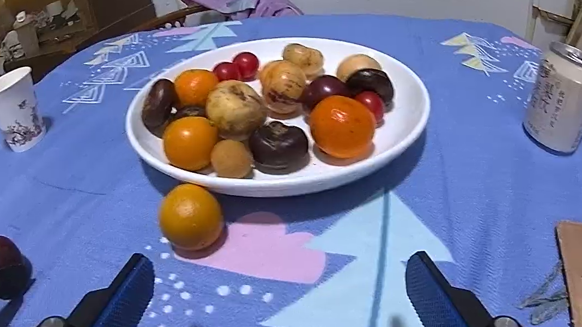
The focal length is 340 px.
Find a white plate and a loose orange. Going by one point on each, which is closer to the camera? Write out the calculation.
White plate: pixel (416, 114), depth ≈ 24.2 cm
Loose orange: pixel (191, 216), depth ≈ 17.5 cm
Depths: 17.5 < 24.2
Closer to the camera: loose orange
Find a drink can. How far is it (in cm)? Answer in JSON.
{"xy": [560, 106], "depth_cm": 20.8}
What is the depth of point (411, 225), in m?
0.194
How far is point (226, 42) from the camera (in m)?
0.483
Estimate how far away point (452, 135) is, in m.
0.263
